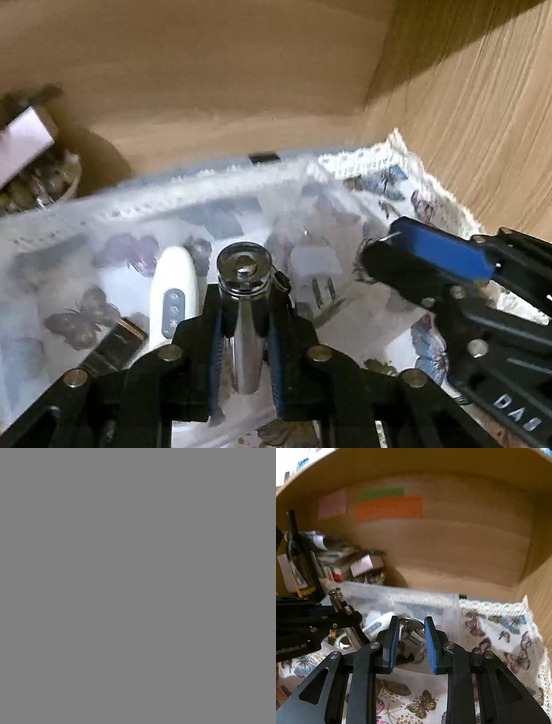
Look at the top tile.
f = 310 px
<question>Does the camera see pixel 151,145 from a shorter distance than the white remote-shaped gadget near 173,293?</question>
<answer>no</answer>
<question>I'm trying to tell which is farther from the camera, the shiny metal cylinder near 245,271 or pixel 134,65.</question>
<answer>pixel 134,65</answer>
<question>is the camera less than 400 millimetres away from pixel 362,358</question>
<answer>yes</answer>
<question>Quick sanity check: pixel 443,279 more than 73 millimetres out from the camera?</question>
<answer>yes</answer>
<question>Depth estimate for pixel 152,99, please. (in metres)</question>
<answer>0.287 metres</answer>
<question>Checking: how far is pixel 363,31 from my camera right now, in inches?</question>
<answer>14.2 inches</answer>
